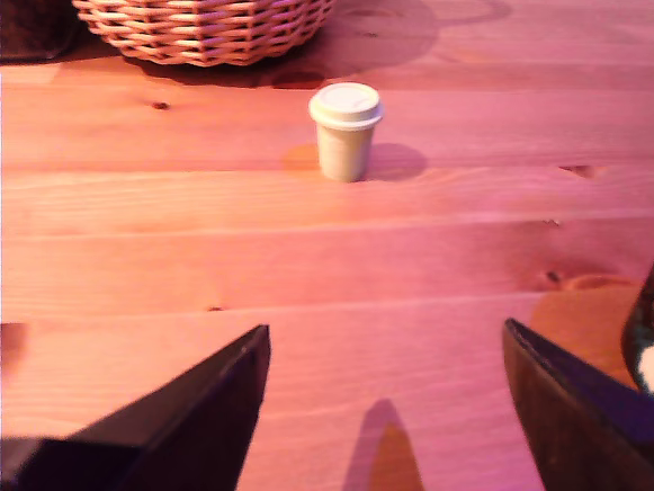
what length is the cup @ (346, 110) -> About 49mm.
Tell me how wide the cup @ (346, 110) is. -> About 29mm.
For this photo, is the cup @ (346, 110) or the woven wicker basket @ (198, 7) closer to the camera? -> The cup.
